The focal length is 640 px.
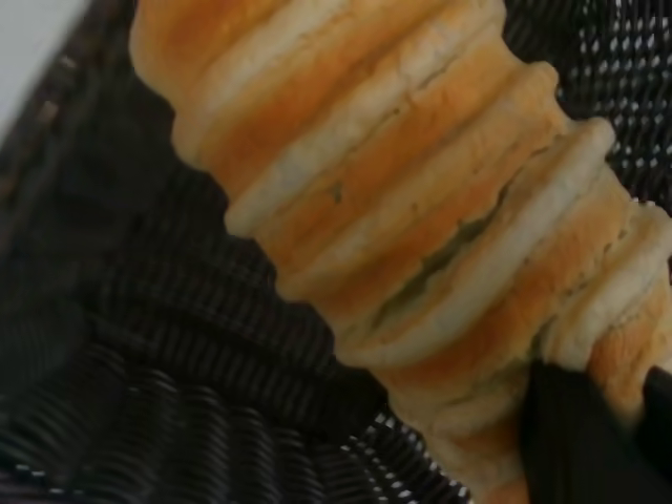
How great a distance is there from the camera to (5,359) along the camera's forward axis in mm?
263

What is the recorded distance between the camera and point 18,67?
10.09 inches
